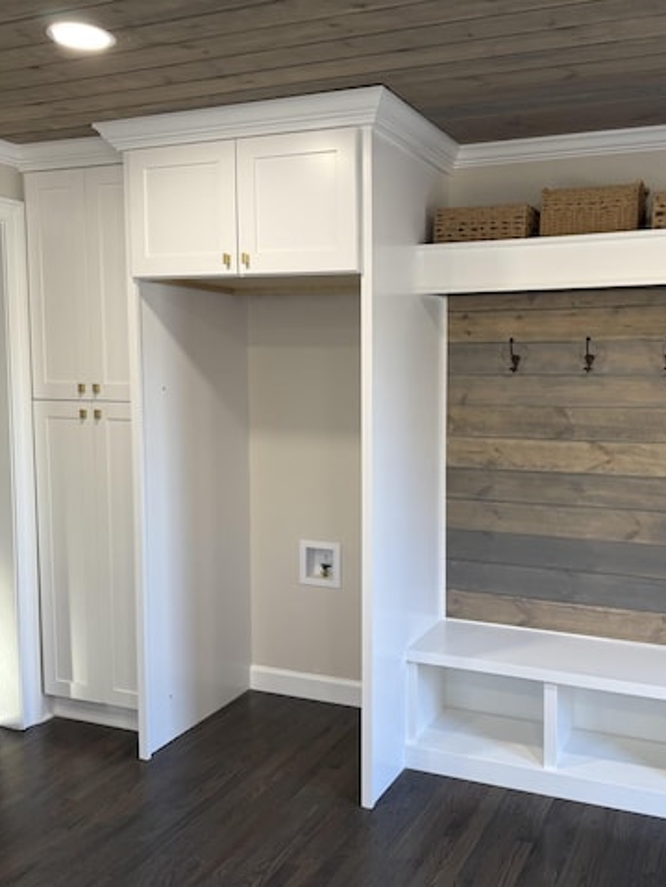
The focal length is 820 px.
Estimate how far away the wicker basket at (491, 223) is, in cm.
296.3
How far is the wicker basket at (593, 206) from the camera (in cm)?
283.0
